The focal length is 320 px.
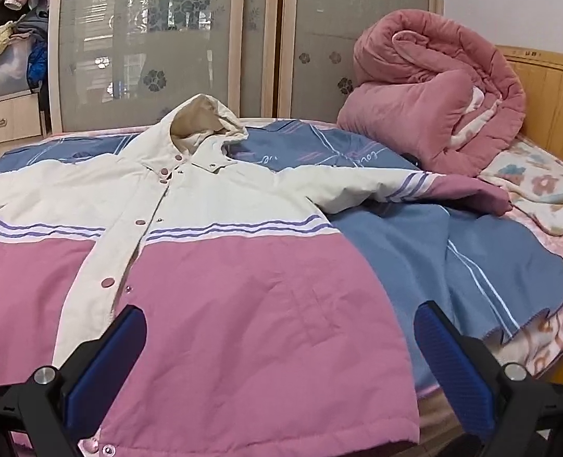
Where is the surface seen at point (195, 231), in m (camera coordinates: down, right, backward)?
(0.004, -0.110, -0.403)

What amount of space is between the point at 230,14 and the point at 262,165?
2.651 feet

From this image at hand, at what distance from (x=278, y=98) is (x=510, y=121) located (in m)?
0.938

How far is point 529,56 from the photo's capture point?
2.620 feet

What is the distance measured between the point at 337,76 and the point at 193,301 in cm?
132.0

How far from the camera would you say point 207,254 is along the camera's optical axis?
35.0cm

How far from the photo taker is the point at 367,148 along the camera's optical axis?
33.11 inches

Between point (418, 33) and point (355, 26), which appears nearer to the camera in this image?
point (418, 33)

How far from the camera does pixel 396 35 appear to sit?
823 millimetres

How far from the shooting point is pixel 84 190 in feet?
1.606

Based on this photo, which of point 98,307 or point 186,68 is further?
point 186,68

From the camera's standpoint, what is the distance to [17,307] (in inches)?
8.92

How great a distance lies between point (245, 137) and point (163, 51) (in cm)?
65.3

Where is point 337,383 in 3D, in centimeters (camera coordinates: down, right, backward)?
(12.2, 4.3, -22.9)

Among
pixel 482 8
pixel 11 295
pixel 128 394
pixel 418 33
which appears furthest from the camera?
pixel 482 8

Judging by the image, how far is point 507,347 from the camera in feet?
0.955

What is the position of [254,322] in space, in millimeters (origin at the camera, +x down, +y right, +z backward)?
(84, -24, -277)

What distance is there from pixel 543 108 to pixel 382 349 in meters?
1.108

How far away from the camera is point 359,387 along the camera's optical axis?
225mm

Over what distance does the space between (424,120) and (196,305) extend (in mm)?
771

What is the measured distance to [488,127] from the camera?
80.9cm

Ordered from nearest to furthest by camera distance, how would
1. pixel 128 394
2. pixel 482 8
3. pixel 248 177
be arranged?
pixel 128 394 → pixel 248 177 → pixel 482 8

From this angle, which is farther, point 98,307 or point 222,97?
point 222,97
